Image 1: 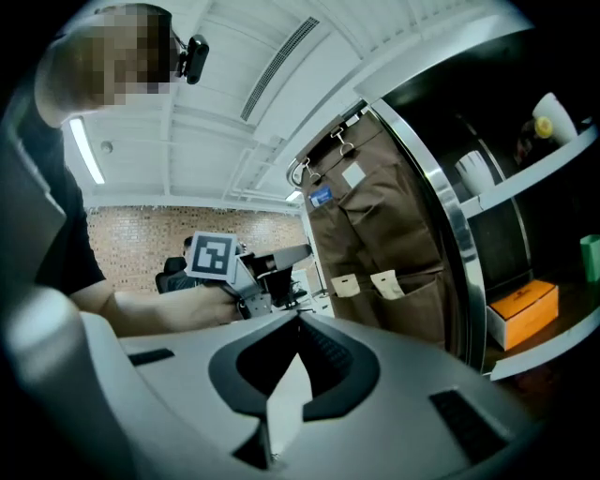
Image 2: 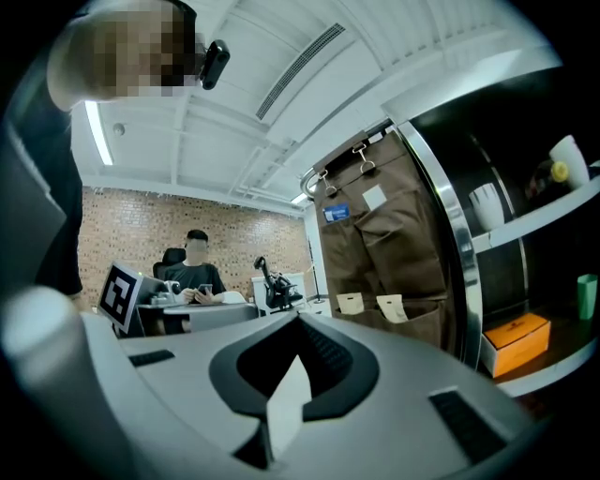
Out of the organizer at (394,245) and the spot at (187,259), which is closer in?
The organizer at (394,245).
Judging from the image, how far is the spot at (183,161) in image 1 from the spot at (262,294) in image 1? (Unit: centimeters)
292.1 centimeters.
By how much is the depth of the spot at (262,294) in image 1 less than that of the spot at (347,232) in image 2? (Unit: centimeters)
5.7 centimeters.
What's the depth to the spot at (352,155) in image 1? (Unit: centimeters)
26.9 centimeters.
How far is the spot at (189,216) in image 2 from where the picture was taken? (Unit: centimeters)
241.4 centimeters.
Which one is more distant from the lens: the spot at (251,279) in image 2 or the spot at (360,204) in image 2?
The spot at (251,279) in image 2.
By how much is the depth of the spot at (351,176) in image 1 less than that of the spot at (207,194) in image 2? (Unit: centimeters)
246.7 centimeters.
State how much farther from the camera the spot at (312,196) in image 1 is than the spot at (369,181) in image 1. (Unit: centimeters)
12.4 centimeters.
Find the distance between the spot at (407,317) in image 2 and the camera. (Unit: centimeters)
20.4 centimeters.
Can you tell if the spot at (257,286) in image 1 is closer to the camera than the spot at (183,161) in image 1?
Yes.
